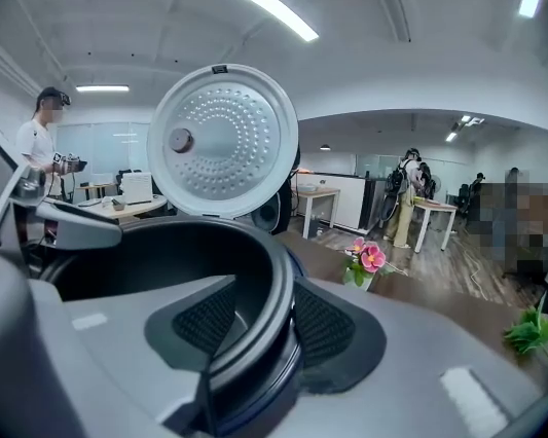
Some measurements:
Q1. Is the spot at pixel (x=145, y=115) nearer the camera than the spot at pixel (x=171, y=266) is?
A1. No.

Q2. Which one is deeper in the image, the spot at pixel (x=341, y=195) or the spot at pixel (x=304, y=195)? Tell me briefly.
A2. That would be the spot at pixel (x=341, y=195).

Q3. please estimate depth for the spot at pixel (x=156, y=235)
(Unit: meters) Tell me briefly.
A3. About 0.15 m from the camera.

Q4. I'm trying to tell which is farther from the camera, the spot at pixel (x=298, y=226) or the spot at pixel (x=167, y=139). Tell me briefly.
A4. I think the spot at pixel (x=298, y=226).

